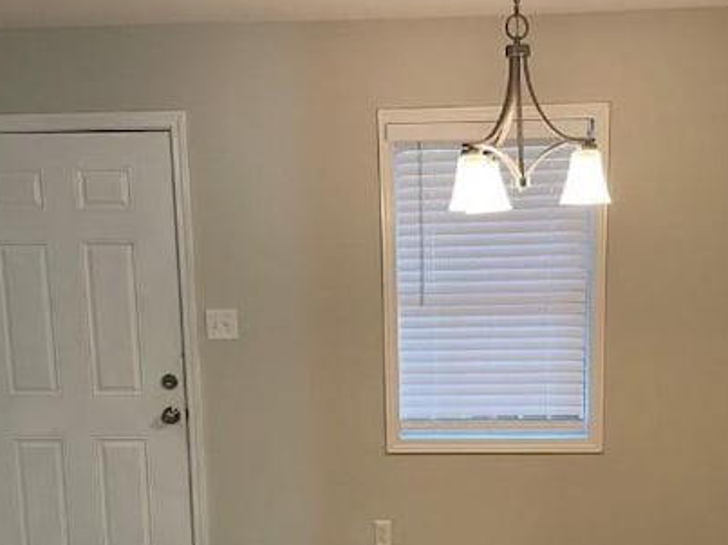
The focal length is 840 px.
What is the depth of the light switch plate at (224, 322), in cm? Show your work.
Edges: (204, 324), (239, 324)
Actual size ≈ 14.1 cm
Size in pixels = 239 - 204 = 35 px
Depth = focal length × actual size / size in pixels = 840 × 14.1 / 35 = 338.4 cm
